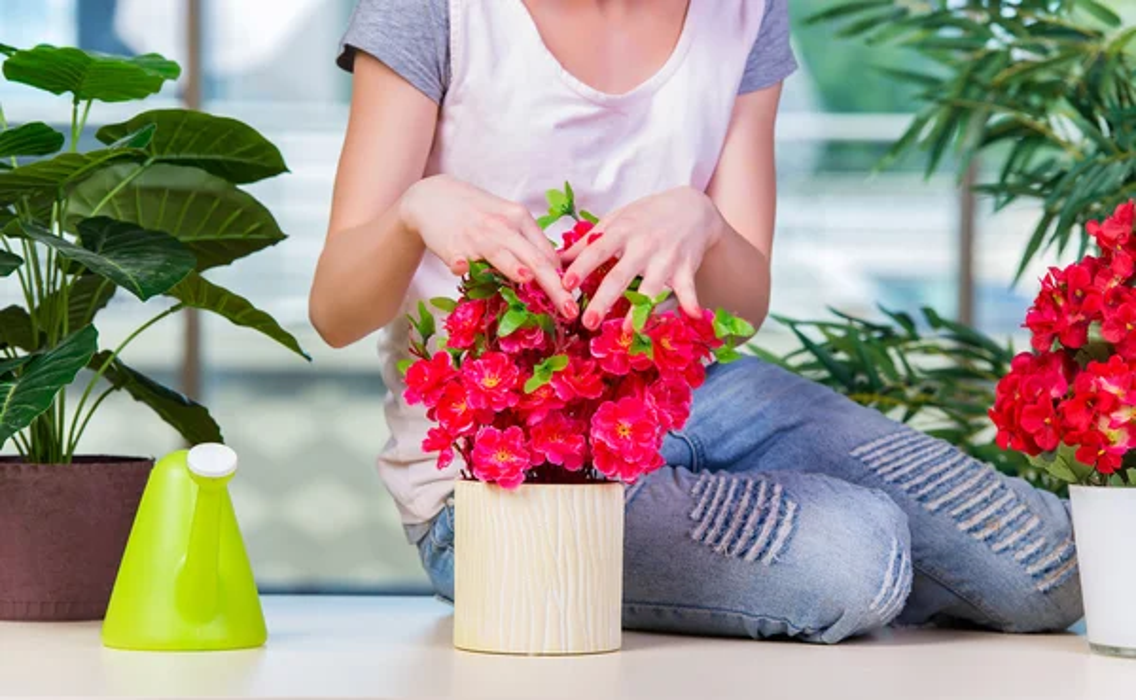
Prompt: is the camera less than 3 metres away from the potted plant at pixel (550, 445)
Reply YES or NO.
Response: YES

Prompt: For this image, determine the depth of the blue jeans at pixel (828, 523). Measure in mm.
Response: The camera is 2072 millimetres from the blue jeans at pixel (828, 523).

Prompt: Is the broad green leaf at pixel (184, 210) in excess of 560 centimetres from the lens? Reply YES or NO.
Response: NO

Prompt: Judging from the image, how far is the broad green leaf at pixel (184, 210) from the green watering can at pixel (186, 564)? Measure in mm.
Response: That's roughly 540 millimetres.

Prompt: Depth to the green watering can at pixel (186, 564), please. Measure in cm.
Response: Its depth is about 194.9 centimetres.

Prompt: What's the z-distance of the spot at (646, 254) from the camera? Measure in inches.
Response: About 73.3 inches.

